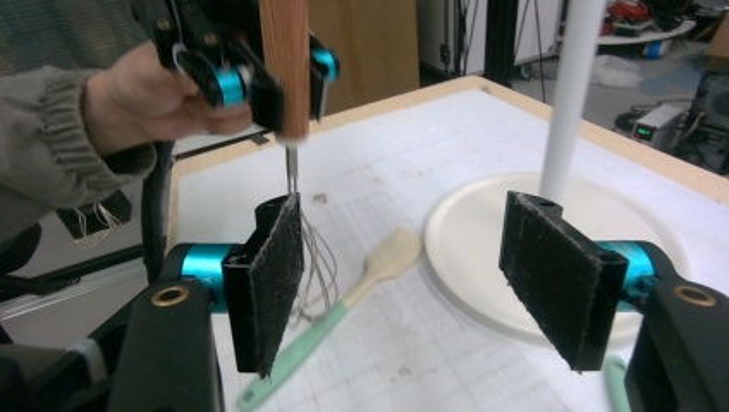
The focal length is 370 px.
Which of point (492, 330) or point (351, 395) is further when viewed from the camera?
point (492, 330)

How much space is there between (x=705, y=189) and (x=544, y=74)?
2212mm

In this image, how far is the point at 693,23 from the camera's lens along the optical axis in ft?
7.428

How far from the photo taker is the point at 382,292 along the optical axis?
318 mm

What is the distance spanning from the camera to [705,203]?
1.142 ft

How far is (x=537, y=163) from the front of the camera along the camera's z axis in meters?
0.439

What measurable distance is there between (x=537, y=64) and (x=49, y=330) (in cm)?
275.9

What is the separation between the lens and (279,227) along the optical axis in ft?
0.276

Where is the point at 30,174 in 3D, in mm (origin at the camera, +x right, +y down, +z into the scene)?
(-235, -22, 260)

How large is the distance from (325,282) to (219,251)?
269mm

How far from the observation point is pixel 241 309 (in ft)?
0.227

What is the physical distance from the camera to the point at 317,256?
36.6cm

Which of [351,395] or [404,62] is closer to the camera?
[351,395]

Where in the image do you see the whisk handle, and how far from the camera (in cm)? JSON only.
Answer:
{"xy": [284, 59], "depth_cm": 14.2}

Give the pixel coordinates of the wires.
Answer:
(313,265)

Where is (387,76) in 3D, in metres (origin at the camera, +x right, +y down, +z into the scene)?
(0.126, -0.696, 2.002)

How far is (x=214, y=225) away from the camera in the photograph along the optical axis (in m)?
0.435

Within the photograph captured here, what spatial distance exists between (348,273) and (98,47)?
9.128ft

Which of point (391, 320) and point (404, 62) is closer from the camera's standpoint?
point (391, 320)
